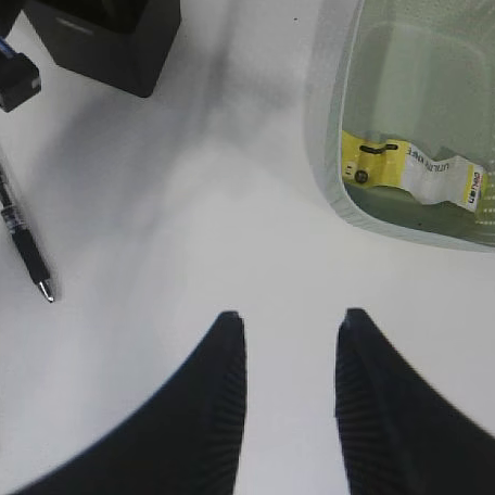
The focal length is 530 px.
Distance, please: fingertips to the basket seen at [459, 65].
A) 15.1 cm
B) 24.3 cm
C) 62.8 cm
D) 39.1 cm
D)

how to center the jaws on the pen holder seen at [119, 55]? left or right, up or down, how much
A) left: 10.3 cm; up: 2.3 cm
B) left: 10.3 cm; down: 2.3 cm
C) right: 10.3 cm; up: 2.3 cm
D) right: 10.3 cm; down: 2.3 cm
A)

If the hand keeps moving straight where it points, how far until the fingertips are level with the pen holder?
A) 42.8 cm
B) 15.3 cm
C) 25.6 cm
C)

